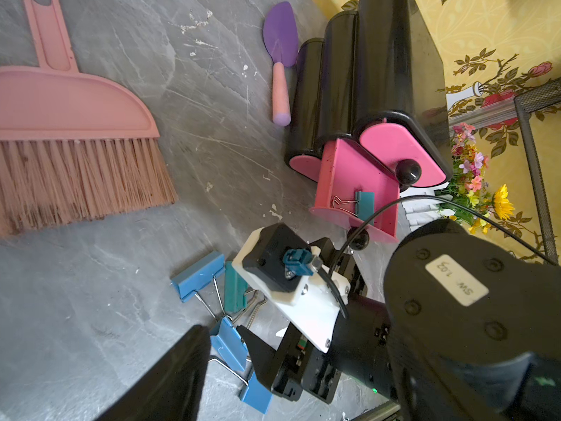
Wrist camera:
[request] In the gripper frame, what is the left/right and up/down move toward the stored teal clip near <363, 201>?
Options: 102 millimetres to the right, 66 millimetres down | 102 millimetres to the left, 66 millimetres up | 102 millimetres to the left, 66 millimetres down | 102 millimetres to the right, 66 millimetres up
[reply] 102 millimetres to the right, 66 millimetres down
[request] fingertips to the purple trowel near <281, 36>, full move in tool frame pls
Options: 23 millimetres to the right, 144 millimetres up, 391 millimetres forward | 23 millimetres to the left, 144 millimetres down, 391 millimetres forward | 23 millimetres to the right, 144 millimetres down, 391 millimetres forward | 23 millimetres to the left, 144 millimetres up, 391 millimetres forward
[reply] 23 millimetres to the left, 144 millimetres up, 391 millimetres forward
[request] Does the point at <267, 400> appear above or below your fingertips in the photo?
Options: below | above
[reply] below
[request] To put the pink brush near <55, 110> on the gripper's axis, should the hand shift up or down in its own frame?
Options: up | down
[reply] up
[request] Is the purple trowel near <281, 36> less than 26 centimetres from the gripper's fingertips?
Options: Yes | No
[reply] No
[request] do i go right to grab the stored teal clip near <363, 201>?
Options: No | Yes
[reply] Yes
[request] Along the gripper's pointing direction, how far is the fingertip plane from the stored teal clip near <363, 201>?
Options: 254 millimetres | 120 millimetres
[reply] 254 millimetres
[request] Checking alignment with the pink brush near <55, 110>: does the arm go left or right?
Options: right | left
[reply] left
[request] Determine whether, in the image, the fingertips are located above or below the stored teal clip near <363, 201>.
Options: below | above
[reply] below
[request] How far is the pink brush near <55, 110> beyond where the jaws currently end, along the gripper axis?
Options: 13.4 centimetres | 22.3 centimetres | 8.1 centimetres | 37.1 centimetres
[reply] 13.4 centimetres
